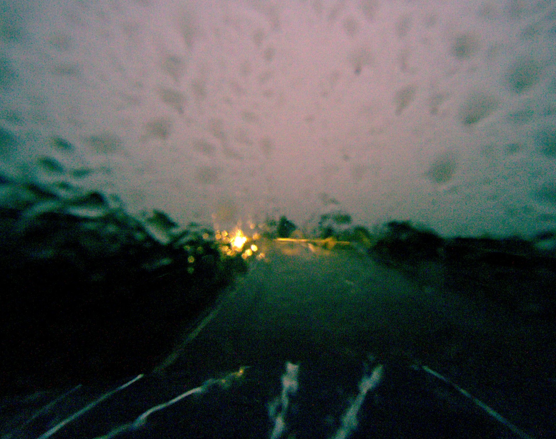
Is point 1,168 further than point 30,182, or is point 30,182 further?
point 30,182

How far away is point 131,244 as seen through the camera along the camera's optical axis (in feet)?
21.6

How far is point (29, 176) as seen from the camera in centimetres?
2706

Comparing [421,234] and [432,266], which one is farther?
[421,234]

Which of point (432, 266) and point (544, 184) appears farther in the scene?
point (432, 266)

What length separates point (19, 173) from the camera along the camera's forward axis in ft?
94.9

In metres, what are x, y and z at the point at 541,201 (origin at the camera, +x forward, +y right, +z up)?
(1.86, 2.02, 0.14)

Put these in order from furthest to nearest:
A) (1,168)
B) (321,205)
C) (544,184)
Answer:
(1,168), (321,205), (544,184)

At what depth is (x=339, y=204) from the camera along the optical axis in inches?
112

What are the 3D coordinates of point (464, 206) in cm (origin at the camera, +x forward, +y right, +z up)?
(234, 177, 12)

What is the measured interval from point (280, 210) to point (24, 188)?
131 feet

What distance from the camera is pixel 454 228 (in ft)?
8.20

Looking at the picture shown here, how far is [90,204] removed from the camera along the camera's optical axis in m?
46.7

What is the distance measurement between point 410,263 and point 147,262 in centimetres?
1080

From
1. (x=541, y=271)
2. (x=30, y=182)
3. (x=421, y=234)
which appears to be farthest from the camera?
(x=30, y=182)

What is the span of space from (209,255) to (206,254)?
2.04 feet

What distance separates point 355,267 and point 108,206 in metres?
48.4

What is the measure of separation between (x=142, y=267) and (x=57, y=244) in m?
2.51

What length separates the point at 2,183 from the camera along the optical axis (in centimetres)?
2654

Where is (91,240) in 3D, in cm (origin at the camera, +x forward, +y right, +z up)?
(550, -378, -44)

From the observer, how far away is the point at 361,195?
283 cm

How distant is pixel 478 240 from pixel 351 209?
9335 mm

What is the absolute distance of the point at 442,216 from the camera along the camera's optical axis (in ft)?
8.23
